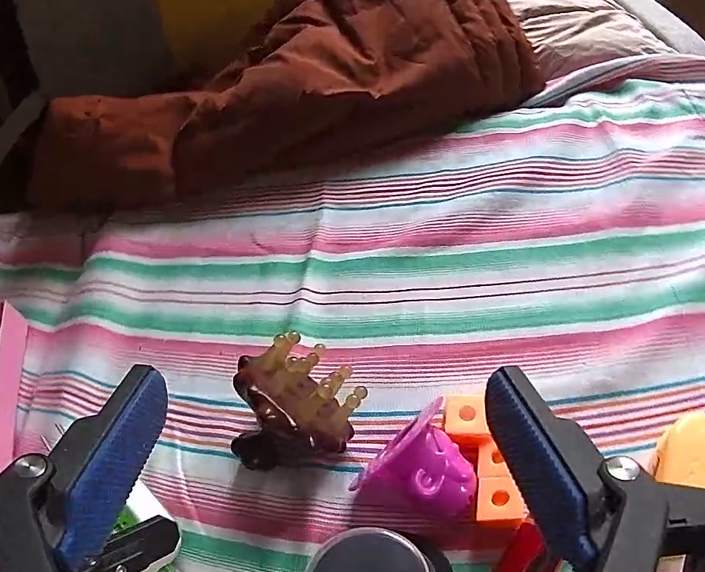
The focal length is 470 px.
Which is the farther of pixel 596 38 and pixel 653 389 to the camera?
pixel 596 38

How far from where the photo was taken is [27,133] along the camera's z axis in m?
0.825

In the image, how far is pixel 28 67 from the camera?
858 millimetres

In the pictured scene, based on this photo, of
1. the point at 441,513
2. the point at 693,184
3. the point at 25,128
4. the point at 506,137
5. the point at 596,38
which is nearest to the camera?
the point at 441,513

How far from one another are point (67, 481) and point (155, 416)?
0.136ft

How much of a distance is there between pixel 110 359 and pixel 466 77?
1.109 ft

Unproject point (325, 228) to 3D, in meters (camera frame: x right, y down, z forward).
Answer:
(-0.018, -0.039, 0.319)

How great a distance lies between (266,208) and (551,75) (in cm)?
29.1

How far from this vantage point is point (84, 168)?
35.0 cm

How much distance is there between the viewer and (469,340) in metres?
0.248

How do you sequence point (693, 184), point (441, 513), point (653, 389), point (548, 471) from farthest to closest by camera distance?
1. point (693, 184)
2. point (653, 389)
3. point (441, 513)
4. point (548, 471)

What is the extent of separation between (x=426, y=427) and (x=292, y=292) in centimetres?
13.7

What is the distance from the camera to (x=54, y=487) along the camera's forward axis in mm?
66

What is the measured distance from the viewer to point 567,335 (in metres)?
0.235

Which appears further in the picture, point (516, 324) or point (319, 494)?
point (516, 324)

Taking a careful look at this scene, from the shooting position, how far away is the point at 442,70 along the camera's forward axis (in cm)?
33.7

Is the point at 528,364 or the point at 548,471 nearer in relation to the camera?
the point at 548,471

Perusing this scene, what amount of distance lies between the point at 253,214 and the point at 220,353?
118 mm

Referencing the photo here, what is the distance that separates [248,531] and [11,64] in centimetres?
121.7

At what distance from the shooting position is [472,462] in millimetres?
195

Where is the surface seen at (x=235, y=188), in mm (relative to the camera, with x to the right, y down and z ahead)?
(-94, -78, 367)

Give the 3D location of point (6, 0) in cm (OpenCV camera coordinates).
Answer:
(-82.5, -66.3, 74.5)

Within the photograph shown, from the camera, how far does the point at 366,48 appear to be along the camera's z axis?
14.03 inches
